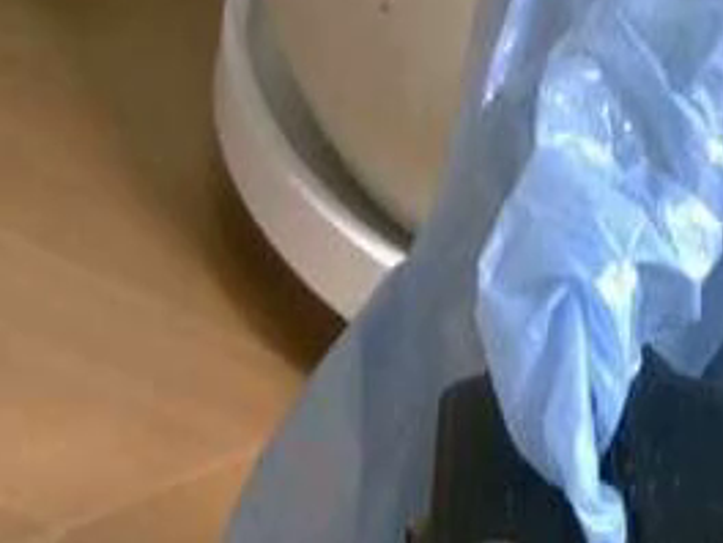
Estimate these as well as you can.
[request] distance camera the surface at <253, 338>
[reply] I'd say 604 millimeters.
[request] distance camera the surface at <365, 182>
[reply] I'd say 522 millimeters.
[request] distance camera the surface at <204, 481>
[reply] I'd say 532 millimeters.
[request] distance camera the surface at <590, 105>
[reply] I'd say 111 millimeters.
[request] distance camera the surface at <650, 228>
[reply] I'd say 107 millimeters.
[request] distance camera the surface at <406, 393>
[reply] I'd say 139 millimeters.
